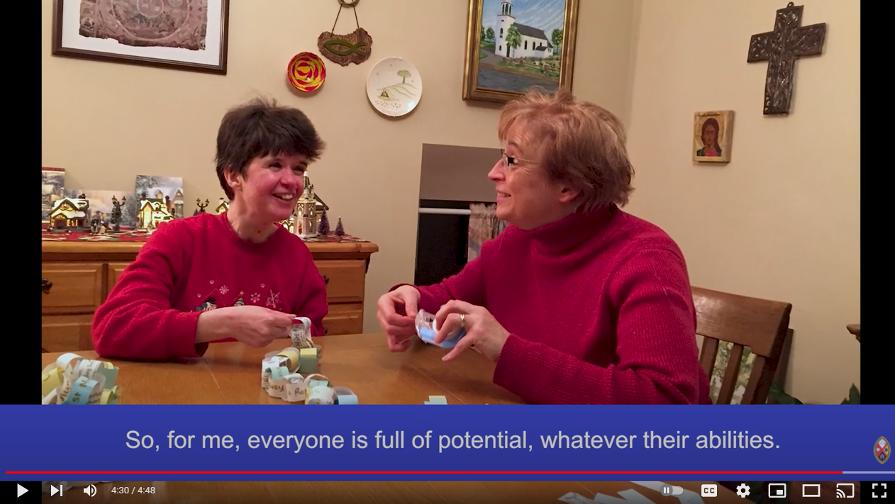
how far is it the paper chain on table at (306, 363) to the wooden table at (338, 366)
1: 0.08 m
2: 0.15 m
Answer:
1
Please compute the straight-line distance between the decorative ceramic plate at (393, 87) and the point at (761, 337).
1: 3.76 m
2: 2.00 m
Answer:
2
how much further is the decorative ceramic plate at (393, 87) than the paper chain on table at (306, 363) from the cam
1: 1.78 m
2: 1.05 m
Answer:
1
